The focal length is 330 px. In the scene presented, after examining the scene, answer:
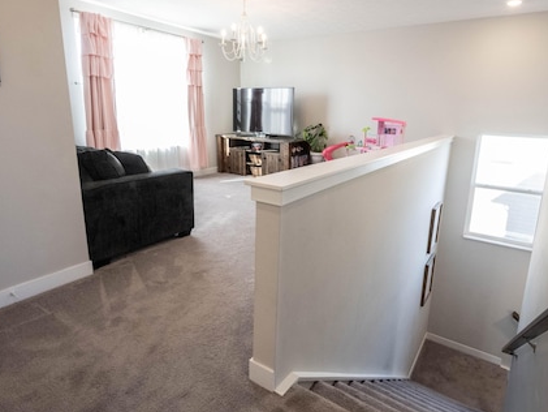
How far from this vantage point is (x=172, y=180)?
3.11 metres

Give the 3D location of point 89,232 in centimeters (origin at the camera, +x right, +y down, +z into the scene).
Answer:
(-132, 18, 255)

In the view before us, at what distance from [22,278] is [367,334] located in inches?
90.8

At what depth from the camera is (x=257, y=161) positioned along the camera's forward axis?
5980 millimetres

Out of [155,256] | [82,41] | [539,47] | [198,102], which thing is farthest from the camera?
[198,102]

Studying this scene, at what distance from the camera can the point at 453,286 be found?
4589 millimetres

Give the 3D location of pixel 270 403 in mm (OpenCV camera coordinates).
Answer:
(-5, 832, 1472)

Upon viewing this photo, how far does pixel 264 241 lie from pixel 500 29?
4309 mm

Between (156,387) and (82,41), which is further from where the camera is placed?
(82,41)

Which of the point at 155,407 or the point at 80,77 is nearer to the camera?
the point at 155,407

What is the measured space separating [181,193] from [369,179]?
1929 mm

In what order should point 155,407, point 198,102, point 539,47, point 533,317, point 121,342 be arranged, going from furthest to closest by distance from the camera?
point 198,102
point 539,47
point 533,317
point 121,342
point 155,407

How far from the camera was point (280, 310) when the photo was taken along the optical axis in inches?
56.5

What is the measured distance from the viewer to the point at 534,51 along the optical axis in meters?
3.51

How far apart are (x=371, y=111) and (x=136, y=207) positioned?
3690 millimetres

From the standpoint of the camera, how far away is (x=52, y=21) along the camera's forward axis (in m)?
2.08

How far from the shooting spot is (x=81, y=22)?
4217mm

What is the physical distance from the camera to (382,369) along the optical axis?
2.94 m

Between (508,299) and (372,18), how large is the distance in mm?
4082

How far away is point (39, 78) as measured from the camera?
209 centimetres

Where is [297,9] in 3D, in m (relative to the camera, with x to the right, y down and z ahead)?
(0.30, -2.38, 3.84)

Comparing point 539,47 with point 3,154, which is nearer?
point 3,154

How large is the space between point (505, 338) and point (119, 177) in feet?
16.5
